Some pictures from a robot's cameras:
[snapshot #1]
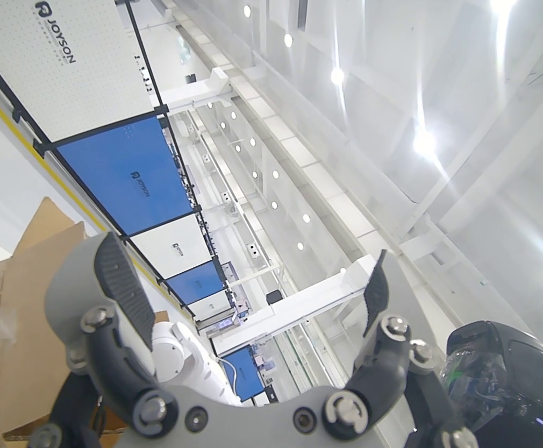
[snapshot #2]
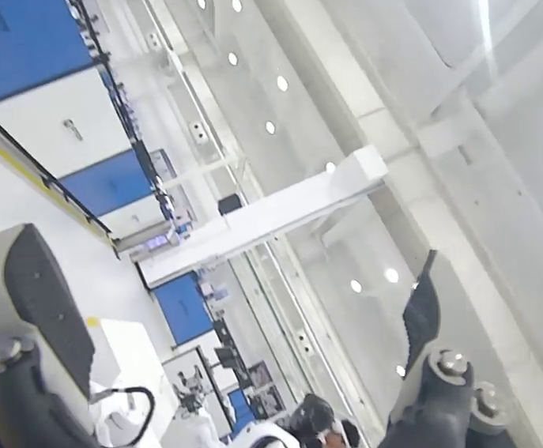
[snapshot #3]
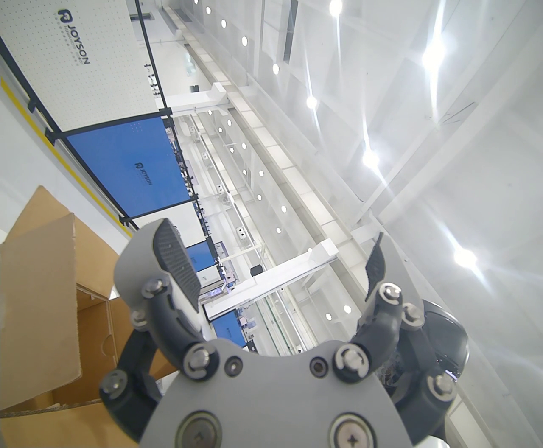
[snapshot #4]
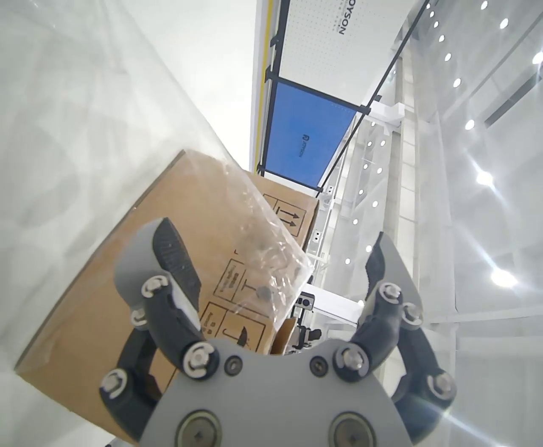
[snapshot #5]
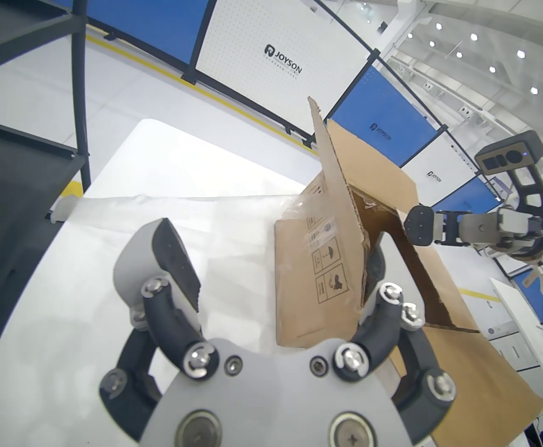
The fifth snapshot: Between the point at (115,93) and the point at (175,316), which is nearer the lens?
The point at (175,316).
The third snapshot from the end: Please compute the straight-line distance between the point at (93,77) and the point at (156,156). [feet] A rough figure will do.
3 ft.
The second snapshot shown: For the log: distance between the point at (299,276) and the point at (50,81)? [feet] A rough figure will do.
18 ft.
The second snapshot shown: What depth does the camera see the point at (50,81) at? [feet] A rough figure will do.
9 ft.
